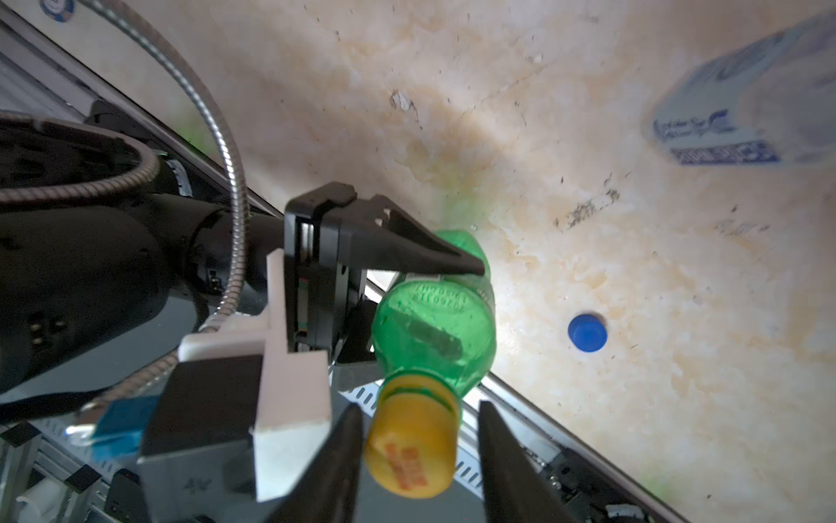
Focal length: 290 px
<question>I'm about to grab the round blue cap near (586,332). How wide is it, in centimetres? Answer in a sentence.</question>
<answer>For the round blue cap near (586,332), the width is 3.1 centimeters.</answer>
<question>Which sits further from the lens, the translucent green bottle near (434,325) or the mottled table near (634,227)? Answer in a sentence.</question>
<answer>Between the mottled table near (634,227) and the translucent green bottle near (434,325), the one lying at greater depth is the mottled table.</answer>
<question>From where this photo was taken, how far away is the yellow cap near (412,445), in centimetres? Answer in a sentence.</question>
<answer>From where the picture was taken, the yellow cap near (412,445) is about 8.5 centimeters away.</answer>
<question>distance between the yellow cap near (412,445) and the translucent green bottle near (434,325), in centimetres? Answer in a sentence.</question>
<answer>Taking depth into account, the yellow cap near (412,445) and the translucent green bottle near (434,325) are 5.1 centimeters apart.</answer>
